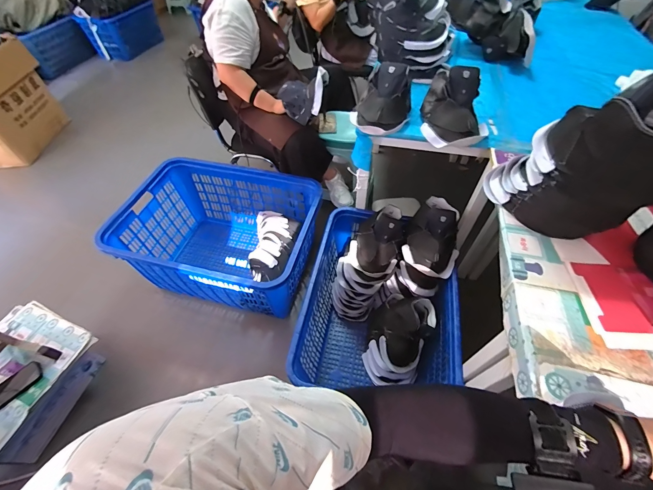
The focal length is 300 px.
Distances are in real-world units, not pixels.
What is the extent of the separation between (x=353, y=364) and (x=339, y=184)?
35.82 inches

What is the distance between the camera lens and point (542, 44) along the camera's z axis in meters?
1.378

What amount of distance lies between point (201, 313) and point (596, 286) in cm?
140.7

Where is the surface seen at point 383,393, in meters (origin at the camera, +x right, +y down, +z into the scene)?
(0.068, 0.179, 0.356)

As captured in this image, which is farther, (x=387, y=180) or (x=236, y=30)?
(x=387, y=180)

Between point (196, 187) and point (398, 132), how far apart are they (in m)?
1.107

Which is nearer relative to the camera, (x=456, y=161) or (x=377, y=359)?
(x=377, y=359)

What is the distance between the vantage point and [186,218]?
1616 mm

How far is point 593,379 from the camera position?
49.4 cm

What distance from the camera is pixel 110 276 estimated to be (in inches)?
56.81

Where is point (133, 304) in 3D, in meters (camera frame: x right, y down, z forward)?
(-0.932, 0.288, 1.429)

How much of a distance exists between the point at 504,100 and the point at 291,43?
1.676m

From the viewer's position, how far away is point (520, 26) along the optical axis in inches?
44.01

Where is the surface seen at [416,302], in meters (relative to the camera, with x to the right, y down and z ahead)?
(0.321, 0.208, 1.062)

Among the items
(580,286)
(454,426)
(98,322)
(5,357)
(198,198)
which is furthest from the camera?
(198,198)

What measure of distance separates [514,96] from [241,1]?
110.3 centimetres

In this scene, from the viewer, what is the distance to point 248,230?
1.688m

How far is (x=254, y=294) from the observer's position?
1.197 metres

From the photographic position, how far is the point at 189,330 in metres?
1.374

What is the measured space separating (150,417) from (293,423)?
11.7 centimetres

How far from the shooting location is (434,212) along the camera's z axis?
41.00 inches

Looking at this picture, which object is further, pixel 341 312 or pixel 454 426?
pixel 341 312

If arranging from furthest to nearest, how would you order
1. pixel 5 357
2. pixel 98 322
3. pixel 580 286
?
pixel 98 322 > pixel 5 357 > pixel 580 286
